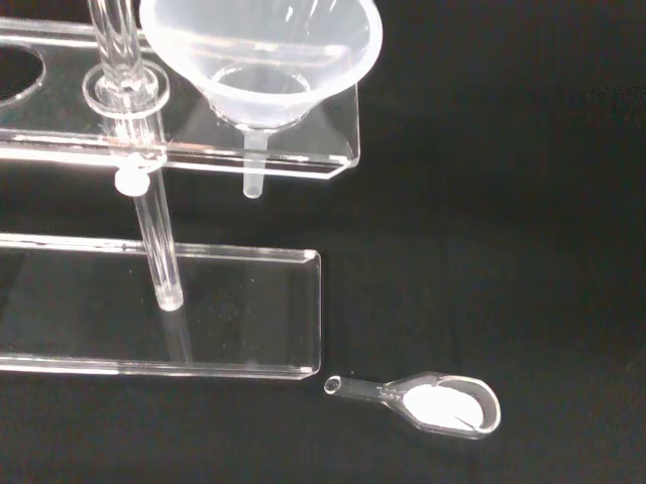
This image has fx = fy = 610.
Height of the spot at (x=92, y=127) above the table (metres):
0.18
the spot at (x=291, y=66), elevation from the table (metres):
0.19
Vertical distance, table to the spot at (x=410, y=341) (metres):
0.00
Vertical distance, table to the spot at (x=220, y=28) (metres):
0.20
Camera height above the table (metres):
0.36
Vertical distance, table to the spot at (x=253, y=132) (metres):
0.19
